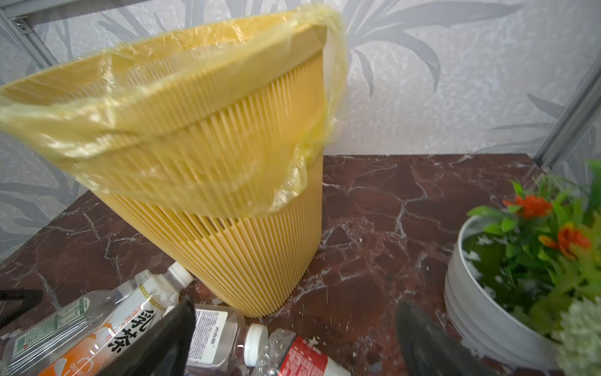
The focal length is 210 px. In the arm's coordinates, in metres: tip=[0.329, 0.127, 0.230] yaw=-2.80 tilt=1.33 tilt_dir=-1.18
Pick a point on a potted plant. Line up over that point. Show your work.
Potted plant: at (471, 309)
Going straight down, the gripper lands: below the picture
Offset right in the picture ≈ 0.151 m
Offset up in the picture ≈ 0.044 m
Picture right, in the arm's axes = (cos(yaw), sin(yaw)) = (cos(-2.80), sin(-2.80)) = (-0.942, -0.335)
Picture up, in the arm's axes = (-sin(yaw), cos(yaw)) = (0.335, -0.942)
Move = offset right × picture right + offset up × picture up = 0.151 × (-0.942, -0.335) + 0.044 × (0.335, -0.942) = (-0.128, -0.092) m
New position = tip + move = (0.329, 0.127) + (-0.128, -0.092) = (0.201, 0.035) m
Length of the move = √((-0.128)² + (-0.092)²) = 0.158 m
Lined up before moving (within 0.02 m)? 0.158 ≥ 0.02, so no
